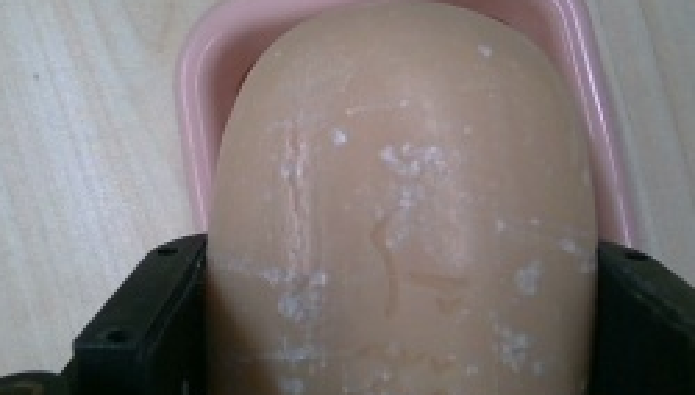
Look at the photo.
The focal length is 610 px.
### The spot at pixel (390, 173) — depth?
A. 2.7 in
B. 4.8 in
A. 2.7 in

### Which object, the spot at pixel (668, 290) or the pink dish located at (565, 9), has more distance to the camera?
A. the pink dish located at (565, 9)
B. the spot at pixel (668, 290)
A. the pink dish located at (565, 9)

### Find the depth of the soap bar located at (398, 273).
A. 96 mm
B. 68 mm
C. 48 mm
B. 68 mm

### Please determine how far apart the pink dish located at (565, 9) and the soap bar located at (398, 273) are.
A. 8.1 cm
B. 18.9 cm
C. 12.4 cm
A. 8.1 cm

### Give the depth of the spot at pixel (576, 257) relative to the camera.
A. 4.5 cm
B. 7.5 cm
B. 7.5 cm

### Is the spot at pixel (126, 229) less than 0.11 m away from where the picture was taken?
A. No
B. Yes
A. No

